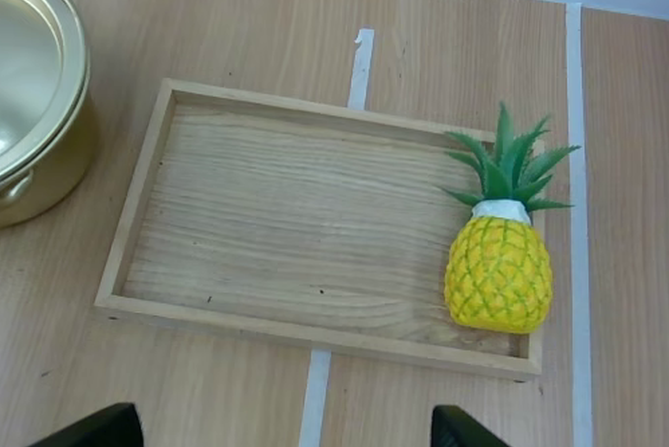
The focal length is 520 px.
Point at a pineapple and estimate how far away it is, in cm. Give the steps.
Location: (498, 289)
Edge pixels: (480, 328), (514, 136)
Size in the image = √((514 − 480)² + (328 − 136)²) = 195 px
Physical size ≈ 11.3 cm
Depth = focal length × physical size / size in the image = 520 × 11.3 / 195 = 30.1 cm
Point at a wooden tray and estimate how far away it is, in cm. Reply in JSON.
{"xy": [286, 220], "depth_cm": 33.8}
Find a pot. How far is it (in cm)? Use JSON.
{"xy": [3, 113], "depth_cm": 27.7}
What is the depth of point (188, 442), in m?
0.301
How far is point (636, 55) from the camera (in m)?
0.411
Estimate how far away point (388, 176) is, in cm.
35.3
